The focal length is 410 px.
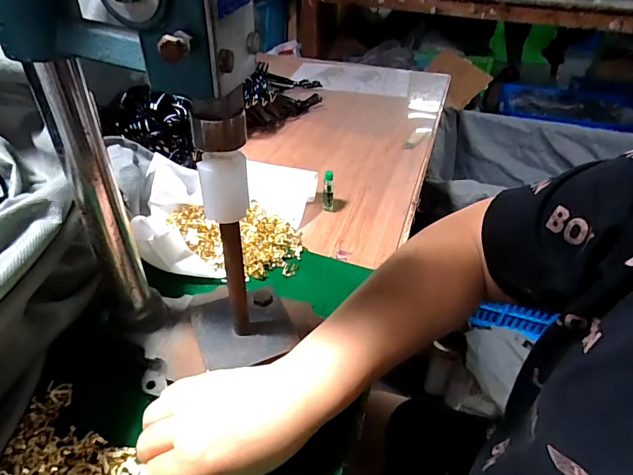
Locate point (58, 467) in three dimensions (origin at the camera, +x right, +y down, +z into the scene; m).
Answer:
(-0.180, 0.161, 0.285)

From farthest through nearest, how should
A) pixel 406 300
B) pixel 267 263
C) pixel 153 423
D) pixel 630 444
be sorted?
1. pixel 267 263
2. pixel 406 300
3. pixel 153 423
4. pixel 630 444

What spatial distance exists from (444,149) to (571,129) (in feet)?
1.41

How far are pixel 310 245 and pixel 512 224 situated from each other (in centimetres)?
24.9

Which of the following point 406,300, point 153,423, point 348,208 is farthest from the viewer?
point 348,208

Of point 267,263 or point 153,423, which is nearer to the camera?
point 153,423

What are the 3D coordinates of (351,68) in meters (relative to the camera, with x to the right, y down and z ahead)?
(0.095, -0.459, 1.112)

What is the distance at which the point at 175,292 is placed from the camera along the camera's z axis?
18.41 inches

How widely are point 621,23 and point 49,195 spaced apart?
2.71m

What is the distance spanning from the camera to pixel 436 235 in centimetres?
34.0

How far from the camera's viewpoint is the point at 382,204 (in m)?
0.59

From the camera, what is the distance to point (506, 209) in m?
0.32

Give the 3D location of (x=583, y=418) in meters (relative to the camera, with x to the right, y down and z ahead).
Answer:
(0.144, 0.098, 0.220)

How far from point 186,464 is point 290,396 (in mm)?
70

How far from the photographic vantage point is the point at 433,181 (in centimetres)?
87.3

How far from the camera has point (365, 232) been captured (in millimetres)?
531

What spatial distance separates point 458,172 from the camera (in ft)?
4.18

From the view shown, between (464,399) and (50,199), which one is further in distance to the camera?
(464,399)

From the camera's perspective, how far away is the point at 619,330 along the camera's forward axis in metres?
0.22

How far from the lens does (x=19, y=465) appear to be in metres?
0.28

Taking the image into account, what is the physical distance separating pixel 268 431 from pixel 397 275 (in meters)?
0.15

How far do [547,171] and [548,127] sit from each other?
0.535ft

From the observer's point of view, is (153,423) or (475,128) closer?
(153,423)
